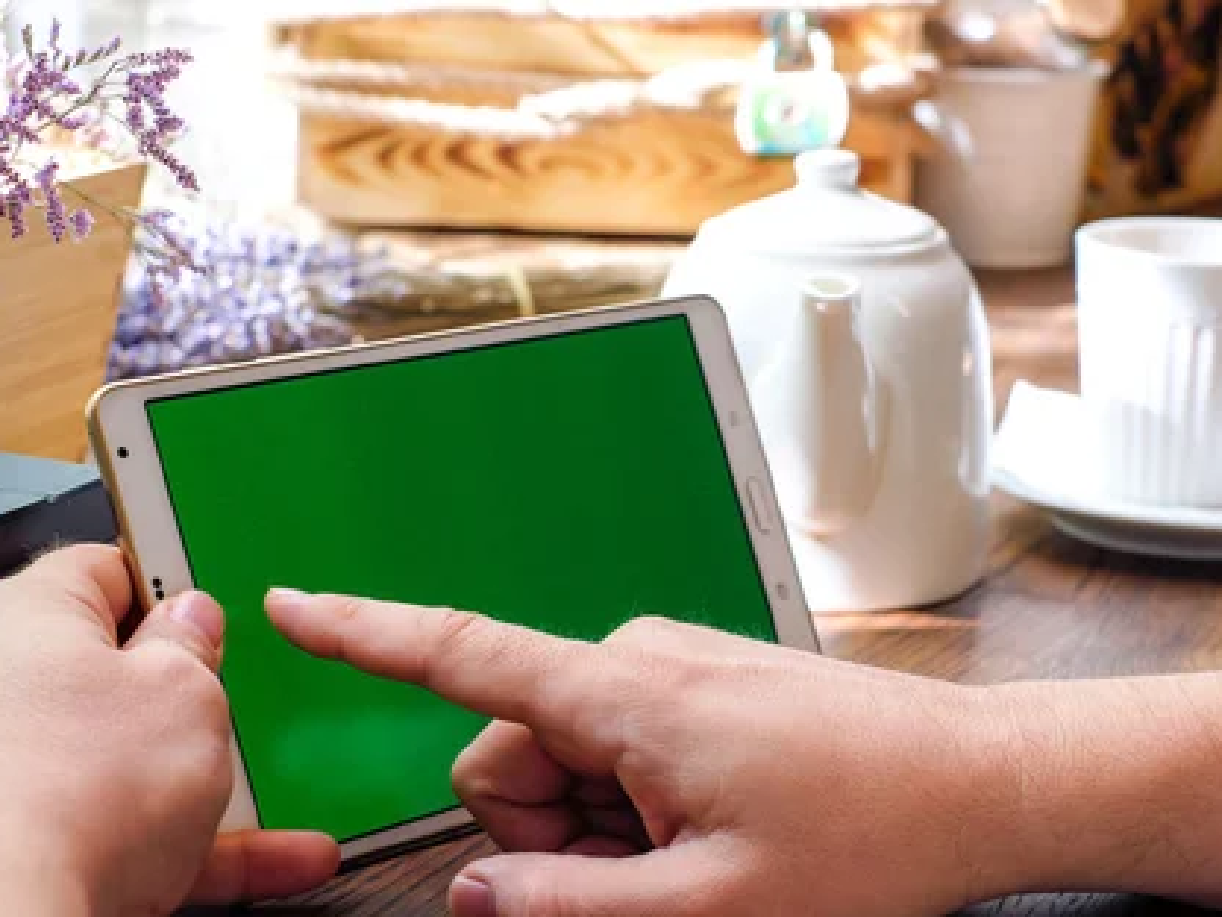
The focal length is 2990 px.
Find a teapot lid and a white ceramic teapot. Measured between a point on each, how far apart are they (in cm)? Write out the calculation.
Teapot lid: pixel (823, 213), depth: about 108.2 cm
White ceramic teapot: pixel (859, 386), depth: about 104.9 cm
Offset across the image: about 6.6 cm
Depth offset = 108.2 - 104.9 = 3.3 cm
Straight-line distance = sqrt(offset across the image^2 + depth offset^2) = sqrt(6.6^2 + 3.3^2) = 7.4 cm
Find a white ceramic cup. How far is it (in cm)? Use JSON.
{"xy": [1199, 351], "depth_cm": 112.4}
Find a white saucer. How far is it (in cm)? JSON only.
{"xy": [1197, 530], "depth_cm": 114.1}
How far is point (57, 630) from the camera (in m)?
0.82
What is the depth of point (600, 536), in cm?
93.8
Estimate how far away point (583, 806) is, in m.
0.88
